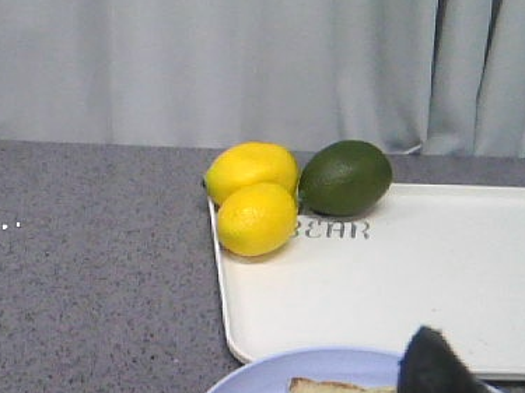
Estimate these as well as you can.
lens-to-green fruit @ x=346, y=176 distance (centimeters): 59.2
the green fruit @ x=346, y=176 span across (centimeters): 7.7
